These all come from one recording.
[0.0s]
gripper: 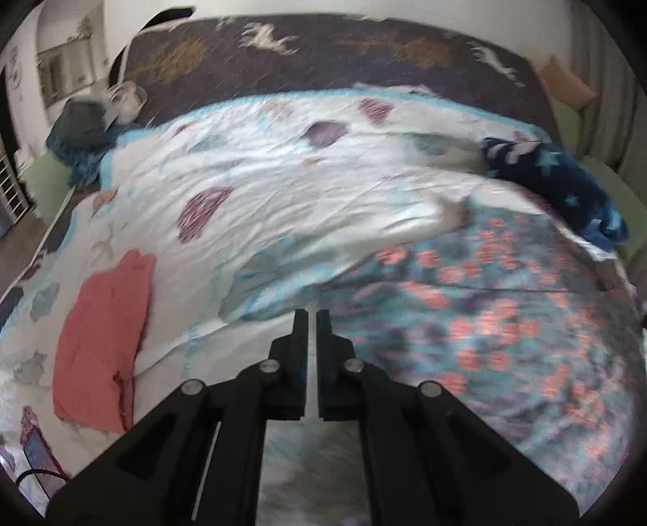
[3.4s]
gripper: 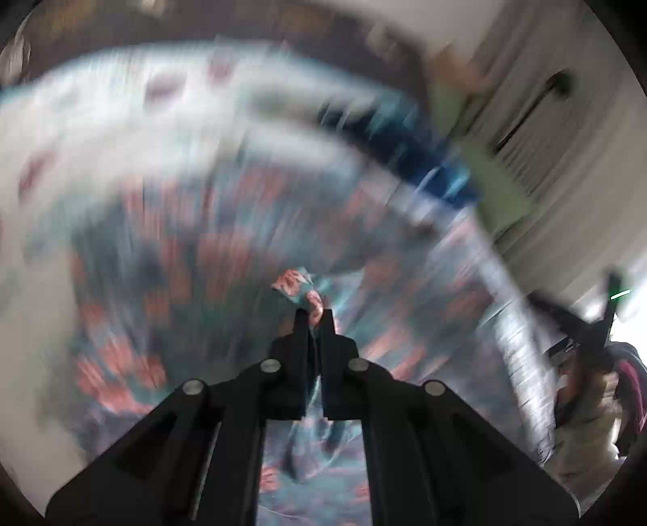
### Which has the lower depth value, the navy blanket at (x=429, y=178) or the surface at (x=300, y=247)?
The surface at (x=300, y=247)

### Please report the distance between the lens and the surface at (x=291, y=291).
14.4 centimeters

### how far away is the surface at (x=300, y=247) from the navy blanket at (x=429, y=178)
26.3 centimeters

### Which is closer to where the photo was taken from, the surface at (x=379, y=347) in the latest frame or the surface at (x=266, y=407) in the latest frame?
The surface at (x=266, y=407) in the latest frame

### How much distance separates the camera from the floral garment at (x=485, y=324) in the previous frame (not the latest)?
14.5 centimeters

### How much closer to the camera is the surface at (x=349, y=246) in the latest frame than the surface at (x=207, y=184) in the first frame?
12.8 centimeters

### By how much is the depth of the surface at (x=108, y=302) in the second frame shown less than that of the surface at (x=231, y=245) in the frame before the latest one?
15.1 centimeters

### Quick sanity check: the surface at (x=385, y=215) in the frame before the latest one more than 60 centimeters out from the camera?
No

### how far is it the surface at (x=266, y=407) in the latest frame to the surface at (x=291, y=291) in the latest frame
8.2 centimeters

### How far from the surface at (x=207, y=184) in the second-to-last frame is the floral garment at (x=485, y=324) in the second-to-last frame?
41.0 centimeters

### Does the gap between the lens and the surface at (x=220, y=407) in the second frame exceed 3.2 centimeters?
Yes

